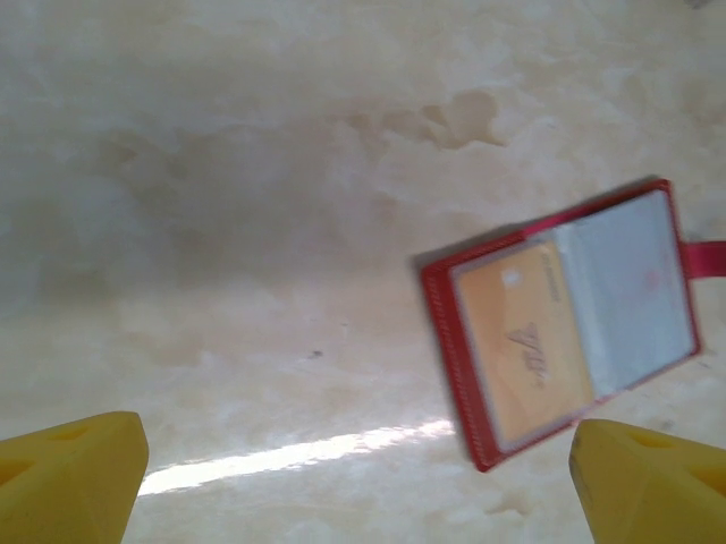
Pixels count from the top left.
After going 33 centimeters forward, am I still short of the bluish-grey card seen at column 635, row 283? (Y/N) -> N
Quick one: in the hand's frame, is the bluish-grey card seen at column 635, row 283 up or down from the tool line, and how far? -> It's 0.034 meters down in the gripper's frame.
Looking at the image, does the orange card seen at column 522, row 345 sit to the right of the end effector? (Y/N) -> Y
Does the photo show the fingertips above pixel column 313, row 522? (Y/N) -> Y.
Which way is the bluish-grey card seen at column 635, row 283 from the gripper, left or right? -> Pretty sure it's right.
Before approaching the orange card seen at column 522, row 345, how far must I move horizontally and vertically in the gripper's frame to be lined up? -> You'd move 0.078 meters right and 0.051 meters down.
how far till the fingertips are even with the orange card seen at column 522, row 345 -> The orange card seen at column 522, row 345: 0.107 meters.
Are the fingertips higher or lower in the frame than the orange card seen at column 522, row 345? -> The fingertips are lower in the frame.
